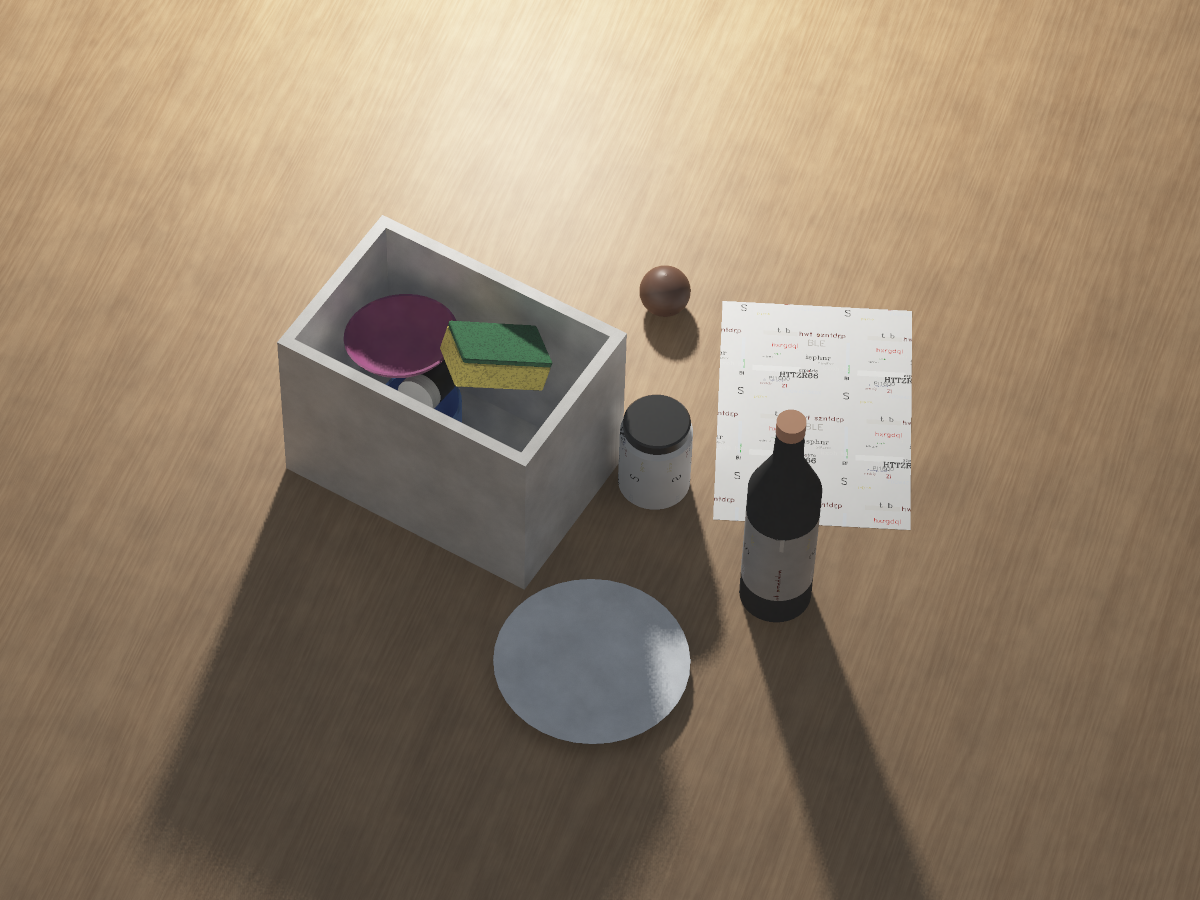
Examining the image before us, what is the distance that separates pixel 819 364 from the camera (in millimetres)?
4494

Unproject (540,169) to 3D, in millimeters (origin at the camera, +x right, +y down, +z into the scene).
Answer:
(-67, -318, 4651)

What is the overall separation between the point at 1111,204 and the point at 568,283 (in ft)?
2.053

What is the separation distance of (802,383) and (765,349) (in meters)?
0.061

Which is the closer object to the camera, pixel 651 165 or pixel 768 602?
pixel 768 602

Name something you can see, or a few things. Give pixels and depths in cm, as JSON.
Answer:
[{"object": "plate", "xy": [591, 661], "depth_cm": 425.3}]

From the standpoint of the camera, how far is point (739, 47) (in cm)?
476.7

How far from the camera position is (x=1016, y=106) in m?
4.721

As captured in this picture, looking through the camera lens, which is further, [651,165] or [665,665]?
[651,165]

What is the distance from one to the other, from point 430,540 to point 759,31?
81.7 centimetres

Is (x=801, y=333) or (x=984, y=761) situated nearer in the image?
(x=984, y=761)

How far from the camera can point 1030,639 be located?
4.285 m

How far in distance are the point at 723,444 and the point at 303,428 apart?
45.9cm

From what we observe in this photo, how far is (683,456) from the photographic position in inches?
169.72

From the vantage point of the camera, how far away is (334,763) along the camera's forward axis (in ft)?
13.709

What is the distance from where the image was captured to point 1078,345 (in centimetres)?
451.7

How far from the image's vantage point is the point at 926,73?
15.580ft

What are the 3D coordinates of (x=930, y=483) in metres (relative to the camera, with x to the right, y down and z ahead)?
(0.355, 0.036, 4.402)
